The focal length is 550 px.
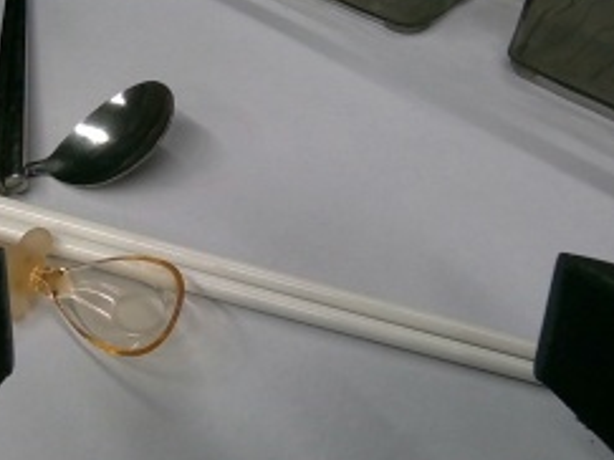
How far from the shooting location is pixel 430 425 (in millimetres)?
132

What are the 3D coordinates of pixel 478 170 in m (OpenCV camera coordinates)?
(0.052, -0.018, 0.180)

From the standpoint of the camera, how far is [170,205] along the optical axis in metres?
0.17

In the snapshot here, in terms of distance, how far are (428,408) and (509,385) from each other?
0.065ft

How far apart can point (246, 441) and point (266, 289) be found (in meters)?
0.04

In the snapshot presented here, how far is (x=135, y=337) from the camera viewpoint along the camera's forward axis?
0.464ft

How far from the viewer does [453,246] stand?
162 millimetres

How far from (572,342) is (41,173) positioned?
0.529 feet

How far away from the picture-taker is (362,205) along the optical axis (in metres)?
0.17

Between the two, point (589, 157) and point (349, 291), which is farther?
point (589, 157)

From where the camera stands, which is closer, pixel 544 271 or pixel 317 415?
pixel 317 415

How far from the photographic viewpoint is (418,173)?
7.05 inches

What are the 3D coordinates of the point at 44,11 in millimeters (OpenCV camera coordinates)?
(-125, -105, 244)

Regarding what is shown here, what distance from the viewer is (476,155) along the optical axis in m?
0.18

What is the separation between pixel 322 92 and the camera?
0.20 m

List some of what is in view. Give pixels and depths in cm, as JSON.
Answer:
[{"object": "steel spoon", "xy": [117, 132], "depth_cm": 17.5}, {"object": "white chopsticks", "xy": [213, 269], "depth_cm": 15.1}]

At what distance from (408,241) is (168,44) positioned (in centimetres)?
13.3
